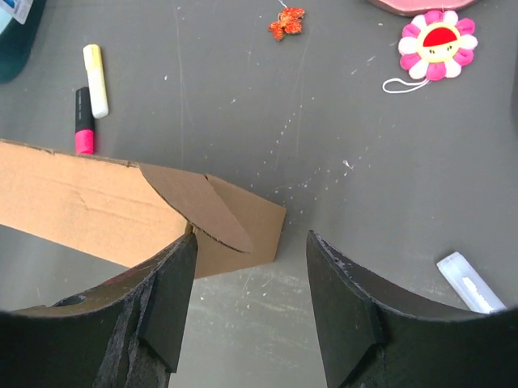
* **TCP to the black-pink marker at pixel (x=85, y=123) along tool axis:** 28.6 centimeters
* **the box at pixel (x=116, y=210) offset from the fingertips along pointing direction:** 3.9 centimeters
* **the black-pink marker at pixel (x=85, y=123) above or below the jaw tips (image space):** above
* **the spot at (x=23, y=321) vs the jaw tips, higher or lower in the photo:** lower
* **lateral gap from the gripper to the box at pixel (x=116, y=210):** 8.4 centimeters left
